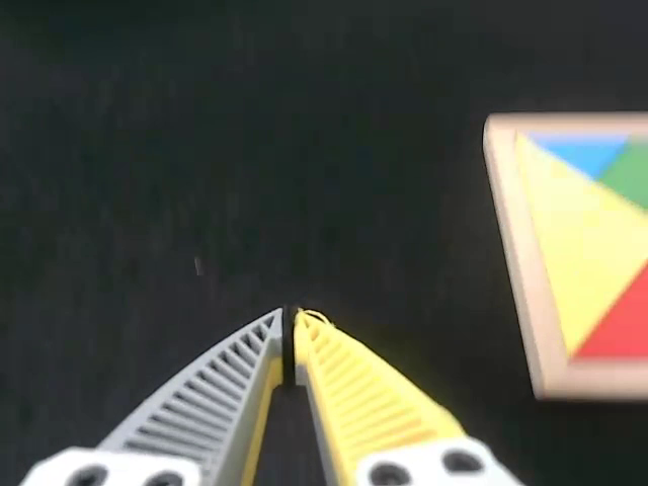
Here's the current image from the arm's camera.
The z-distance from the camera to point x=307, y=428 is 154 mm.
The depth of point x=406, y=57 is 224 mm.
Point x=406, y=57 and point x=307, y=428 are 173 mm apart.
The photo places point x=481, y=325 at a depth of 165 mm.
